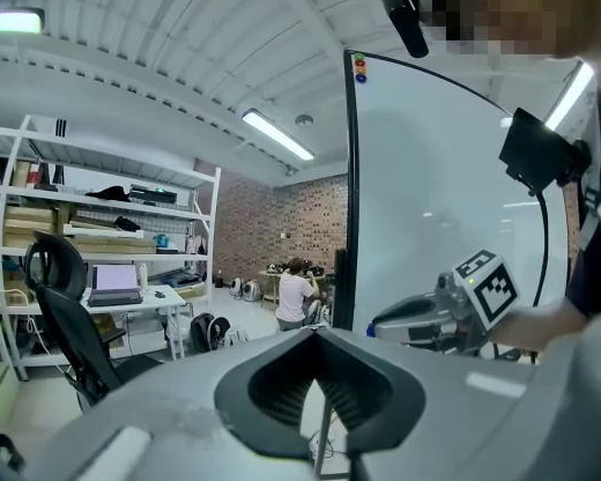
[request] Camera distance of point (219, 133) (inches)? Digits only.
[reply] 88.4
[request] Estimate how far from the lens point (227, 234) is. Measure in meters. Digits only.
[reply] 4.492
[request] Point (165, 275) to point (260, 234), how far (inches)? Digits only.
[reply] 92.5
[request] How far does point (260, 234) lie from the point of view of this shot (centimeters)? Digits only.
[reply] 377.0
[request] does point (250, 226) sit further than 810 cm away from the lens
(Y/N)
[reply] N
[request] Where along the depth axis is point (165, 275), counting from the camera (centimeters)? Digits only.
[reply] 152.9
